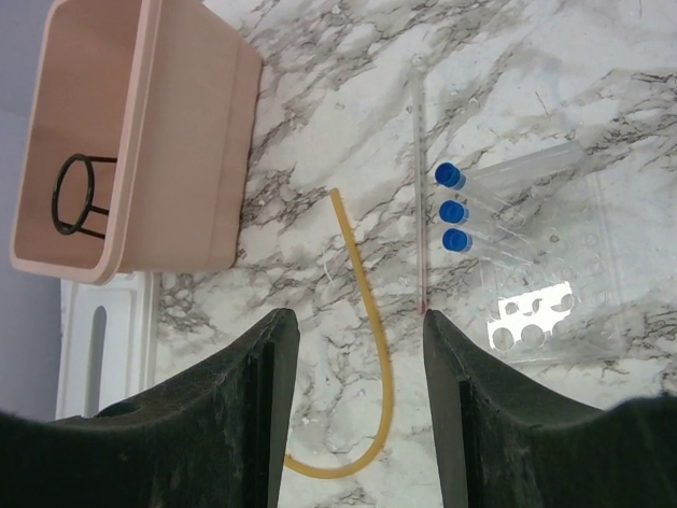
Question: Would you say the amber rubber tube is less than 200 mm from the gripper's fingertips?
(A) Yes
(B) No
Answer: (B)

